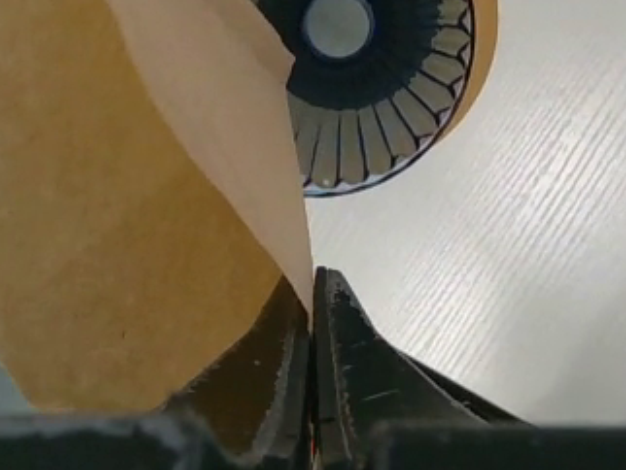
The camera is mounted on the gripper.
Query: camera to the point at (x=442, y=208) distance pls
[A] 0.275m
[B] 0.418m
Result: B
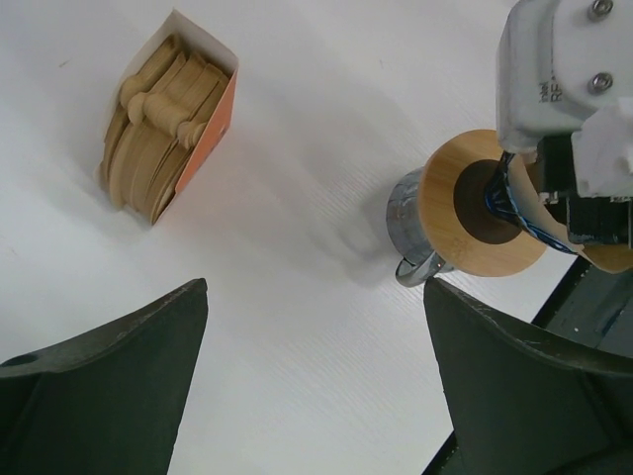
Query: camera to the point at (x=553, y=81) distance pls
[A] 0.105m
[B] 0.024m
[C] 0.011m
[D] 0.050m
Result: A
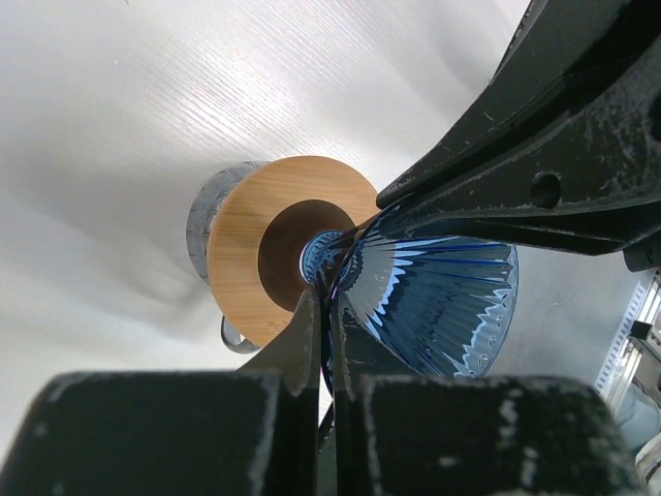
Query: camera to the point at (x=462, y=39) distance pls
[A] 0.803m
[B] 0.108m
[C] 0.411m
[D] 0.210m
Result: C
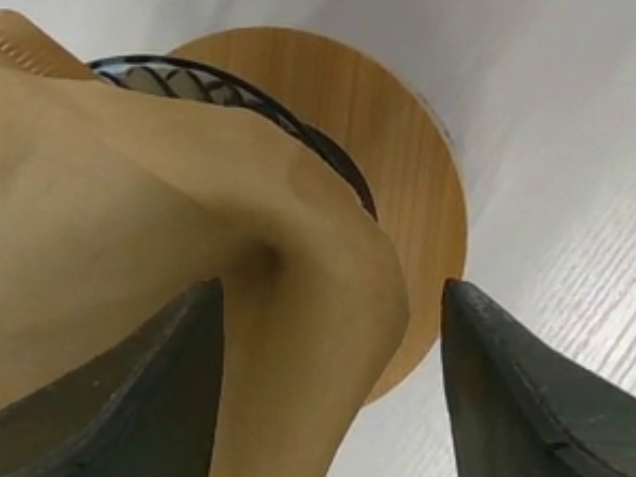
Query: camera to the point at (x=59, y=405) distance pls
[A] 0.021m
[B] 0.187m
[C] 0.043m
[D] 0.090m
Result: D
